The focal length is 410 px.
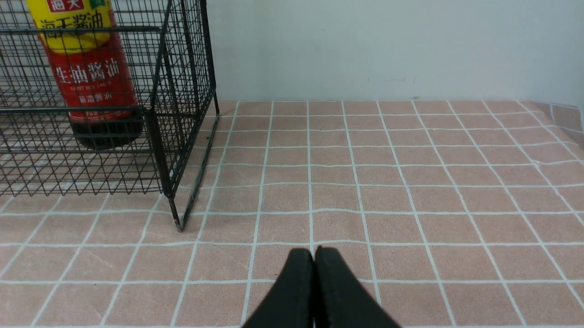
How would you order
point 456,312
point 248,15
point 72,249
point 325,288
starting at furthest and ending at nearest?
1. point 248,15
2. point 72,249
3. point 456,312
4. point 325,288

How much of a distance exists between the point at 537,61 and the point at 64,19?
55.5 centimetres

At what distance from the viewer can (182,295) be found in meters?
0.33

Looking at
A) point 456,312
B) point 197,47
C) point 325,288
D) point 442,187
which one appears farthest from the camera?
point 197,47

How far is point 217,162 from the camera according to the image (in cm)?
47.8

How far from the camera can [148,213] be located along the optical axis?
40.7cm

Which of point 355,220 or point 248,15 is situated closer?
point 355,220

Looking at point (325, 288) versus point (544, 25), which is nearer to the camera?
point (325, 288)

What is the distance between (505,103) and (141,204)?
0.50 meters

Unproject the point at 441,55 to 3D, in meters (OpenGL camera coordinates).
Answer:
(0.189, 0.156, -0.557)

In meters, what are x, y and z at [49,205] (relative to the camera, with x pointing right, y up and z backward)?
(-0.253, -0.034, -0.420)

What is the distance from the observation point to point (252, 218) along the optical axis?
0.40 metres

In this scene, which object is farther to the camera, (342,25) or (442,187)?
(342,25)

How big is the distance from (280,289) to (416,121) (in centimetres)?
49.1

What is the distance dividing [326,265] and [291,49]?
493 millimetres

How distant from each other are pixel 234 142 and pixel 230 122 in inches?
2.06

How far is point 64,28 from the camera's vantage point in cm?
33.3

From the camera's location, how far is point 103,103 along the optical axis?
38.4 centimetres

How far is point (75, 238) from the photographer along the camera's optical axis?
382mm

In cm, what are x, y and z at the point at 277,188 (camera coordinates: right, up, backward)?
(-2.4, -1.8, -43.6)

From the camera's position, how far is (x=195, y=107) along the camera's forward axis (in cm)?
47.7

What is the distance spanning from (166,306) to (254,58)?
1.177ft

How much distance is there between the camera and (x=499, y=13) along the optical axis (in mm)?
524
